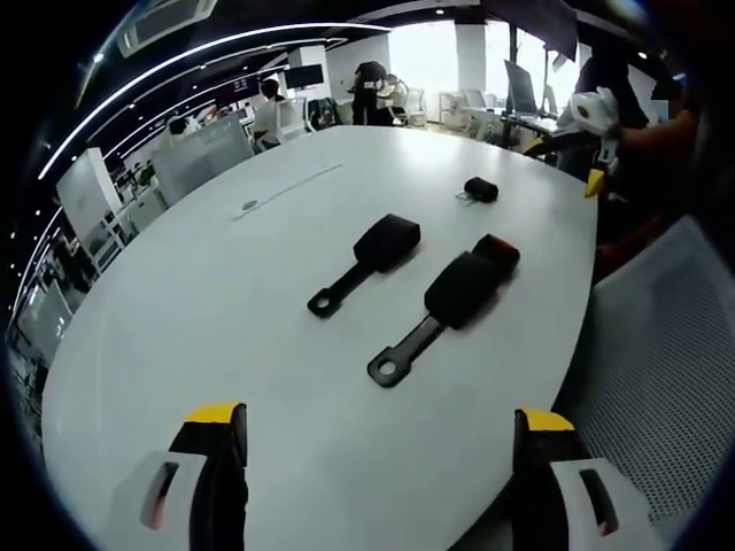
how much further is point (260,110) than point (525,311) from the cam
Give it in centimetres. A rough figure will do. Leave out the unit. 134
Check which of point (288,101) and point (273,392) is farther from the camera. point (288,101)
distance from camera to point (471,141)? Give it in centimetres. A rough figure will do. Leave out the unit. 65
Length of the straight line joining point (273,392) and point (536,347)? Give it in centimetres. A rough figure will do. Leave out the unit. 26
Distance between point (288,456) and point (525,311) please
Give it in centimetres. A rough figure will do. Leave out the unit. 27
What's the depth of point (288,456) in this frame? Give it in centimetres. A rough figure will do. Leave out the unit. 16
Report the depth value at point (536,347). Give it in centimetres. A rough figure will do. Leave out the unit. 20
